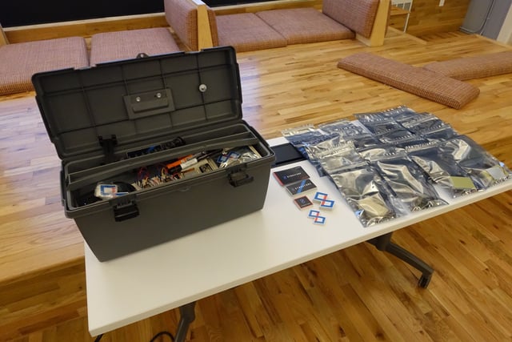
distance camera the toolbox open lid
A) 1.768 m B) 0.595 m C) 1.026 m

C) 1.026 m

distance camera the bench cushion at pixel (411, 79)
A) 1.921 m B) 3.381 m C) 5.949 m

A) 1.921 m

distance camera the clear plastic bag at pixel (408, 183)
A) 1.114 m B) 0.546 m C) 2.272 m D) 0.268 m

A) 1.114 m

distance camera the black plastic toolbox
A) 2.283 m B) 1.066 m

B) 1.066 m

